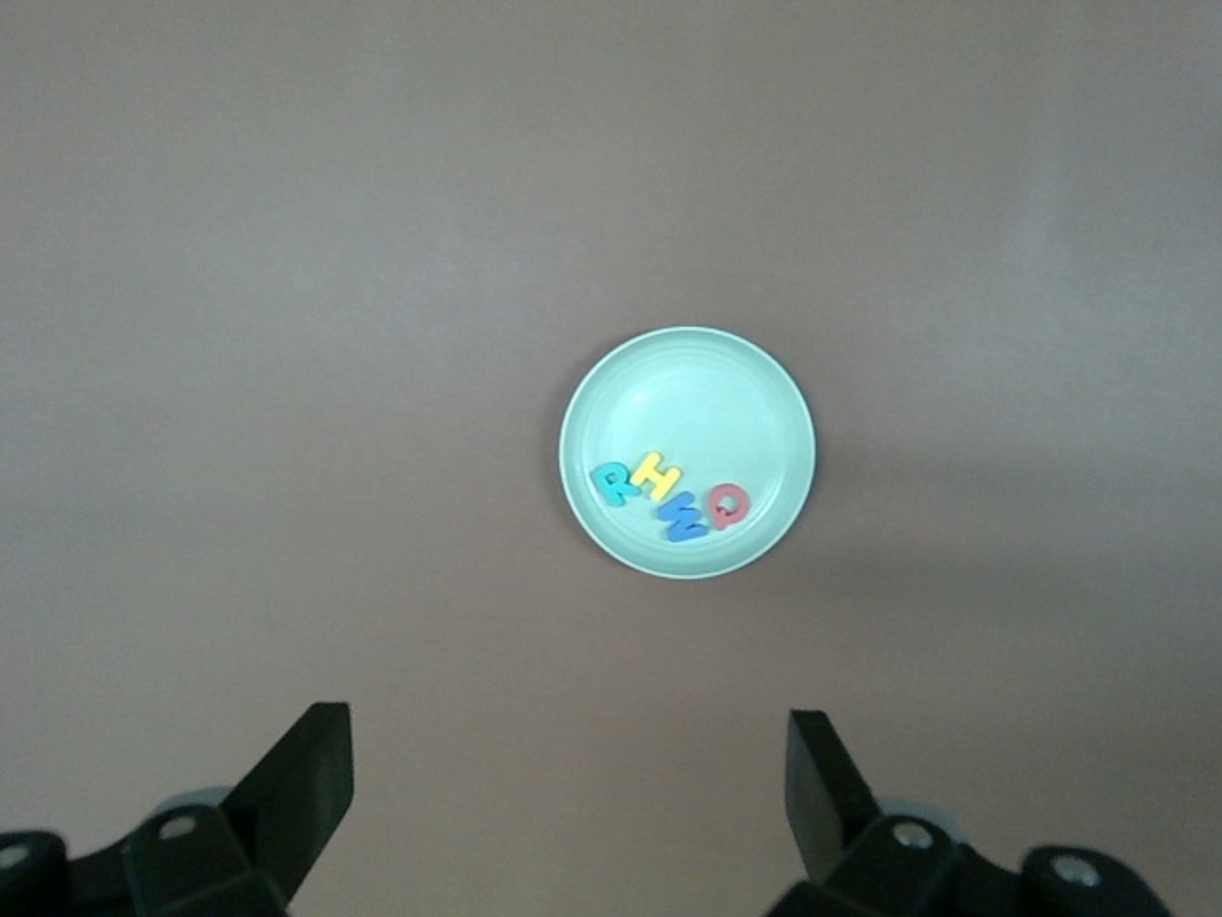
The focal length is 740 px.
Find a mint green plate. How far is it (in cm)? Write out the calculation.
Pixel: (697, 396)
Opposite edges: (560, 452), (814, 452)
Apparent size = 814 - 560 = 254 px
Real size ≈ 20.0 cm
Depth = focal length · real size / apparent size = 740 · 20.0 / 254 = 58.3 cm
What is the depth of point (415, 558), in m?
0.625
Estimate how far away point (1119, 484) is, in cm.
60.3
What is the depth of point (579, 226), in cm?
58.6
